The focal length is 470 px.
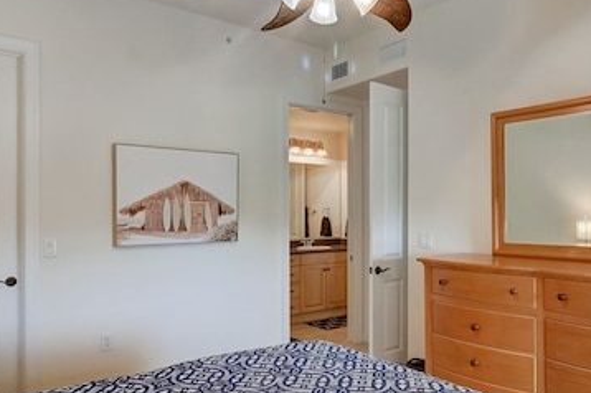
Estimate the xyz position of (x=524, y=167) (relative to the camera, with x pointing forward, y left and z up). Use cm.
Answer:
(283, -142, 17)

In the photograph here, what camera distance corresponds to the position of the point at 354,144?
465cm

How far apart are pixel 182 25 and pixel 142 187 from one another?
49.3 inches

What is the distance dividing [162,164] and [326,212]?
3.66 meters

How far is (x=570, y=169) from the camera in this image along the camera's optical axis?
103 inches

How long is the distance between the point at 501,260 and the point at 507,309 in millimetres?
425

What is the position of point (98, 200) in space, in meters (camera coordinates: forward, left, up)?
(3.30, 1.30, -0.04)

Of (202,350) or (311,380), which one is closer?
(311,380)

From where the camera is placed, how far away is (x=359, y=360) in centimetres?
195

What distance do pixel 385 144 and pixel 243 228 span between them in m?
1.32

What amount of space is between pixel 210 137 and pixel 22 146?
1.24 metres

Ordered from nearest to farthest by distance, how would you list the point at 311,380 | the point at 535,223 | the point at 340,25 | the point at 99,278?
the point at 311,380 < the point at 535,223 < the point at 99,278 < the point at 340,25

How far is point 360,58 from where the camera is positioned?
4.06 m

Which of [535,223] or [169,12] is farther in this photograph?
[169,12]

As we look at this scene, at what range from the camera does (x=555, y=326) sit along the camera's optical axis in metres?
2.19

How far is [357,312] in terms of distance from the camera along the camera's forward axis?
180 inches

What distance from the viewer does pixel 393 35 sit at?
12.3 ft

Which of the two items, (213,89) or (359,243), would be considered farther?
(359,243)

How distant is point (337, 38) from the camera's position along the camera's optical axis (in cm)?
417

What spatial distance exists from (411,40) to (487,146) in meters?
1.07

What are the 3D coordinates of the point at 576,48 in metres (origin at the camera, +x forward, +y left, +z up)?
(2.63, -1.62, 0.84)

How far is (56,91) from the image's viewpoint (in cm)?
319

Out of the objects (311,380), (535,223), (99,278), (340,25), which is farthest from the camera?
(340,25)
